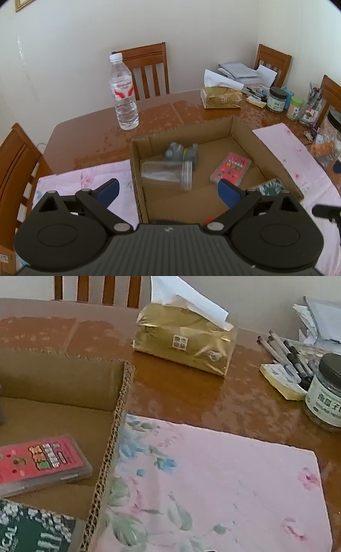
- dist the spot at [113, 342] to the spot at [283, 380] (centimetres): 24.6
- the spot at [13, 400] to the spot at [186, 406] dist (centimetres): 19.6
- the spot at [210, 489] or the spot at [186, 406] nearer camera: spot at [210, 489]
- distance camera to the spot at [181, 313] (centimetres): 51.4
- further back: the spot at [113, 342] or the spot at [62, 399]: spot at [113, 342]
- depth order the spot at [13, 400] vs the spot at [283, 380] - farther: spot at [283, 380]
